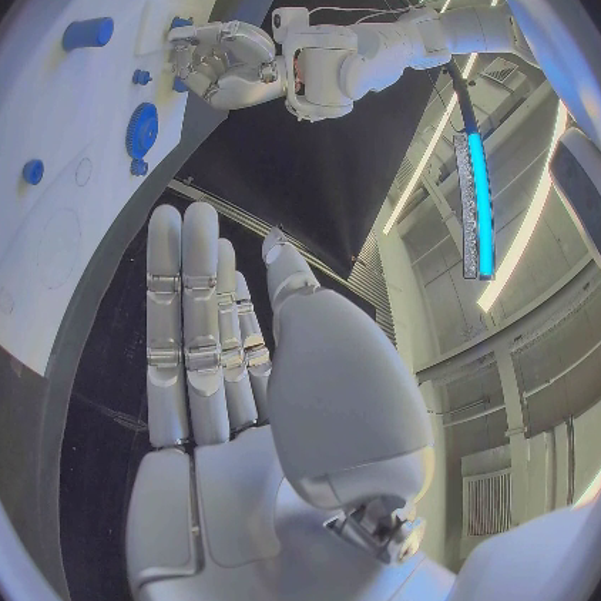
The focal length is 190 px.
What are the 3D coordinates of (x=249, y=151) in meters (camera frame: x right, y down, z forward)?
(-0.280, -0.676, 0.943)

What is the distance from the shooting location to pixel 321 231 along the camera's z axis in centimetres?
130.6

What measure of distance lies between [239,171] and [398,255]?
85.80 inches

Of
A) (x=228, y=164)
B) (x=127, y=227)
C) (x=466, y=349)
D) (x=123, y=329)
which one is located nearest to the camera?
(x=127, y=227)

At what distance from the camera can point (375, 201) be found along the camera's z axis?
130.2cm

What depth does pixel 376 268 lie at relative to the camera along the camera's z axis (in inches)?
70.29

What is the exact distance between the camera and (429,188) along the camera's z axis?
2.168m

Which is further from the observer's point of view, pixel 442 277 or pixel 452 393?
pixel 442 277

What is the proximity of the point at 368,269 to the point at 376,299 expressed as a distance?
241mm

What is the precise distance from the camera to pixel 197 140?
410mm

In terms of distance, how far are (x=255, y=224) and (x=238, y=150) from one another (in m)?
0.363

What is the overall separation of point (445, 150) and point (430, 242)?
1.514m

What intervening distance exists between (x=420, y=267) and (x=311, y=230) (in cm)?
223.0

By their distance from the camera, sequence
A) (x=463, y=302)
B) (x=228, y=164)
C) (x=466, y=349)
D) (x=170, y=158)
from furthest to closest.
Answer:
(x=463, y=302), (x=466, y=349), (x=228, y=164), (x=170, y=158)

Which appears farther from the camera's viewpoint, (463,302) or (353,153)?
(463,302)

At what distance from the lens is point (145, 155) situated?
208mm

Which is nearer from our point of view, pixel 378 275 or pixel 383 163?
pixel 383 163

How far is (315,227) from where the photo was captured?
128.0 cm

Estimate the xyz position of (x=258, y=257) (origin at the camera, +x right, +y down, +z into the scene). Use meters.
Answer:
(-0.206, -0.173, 0.924)

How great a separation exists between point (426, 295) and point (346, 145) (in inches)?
86.74

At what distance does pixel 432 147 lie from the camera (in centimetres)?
174.6

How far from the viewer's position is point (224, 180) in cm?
96.5

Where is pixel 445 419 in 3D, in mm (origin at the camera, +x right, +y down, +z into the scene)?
(1647, 1058, 1653)
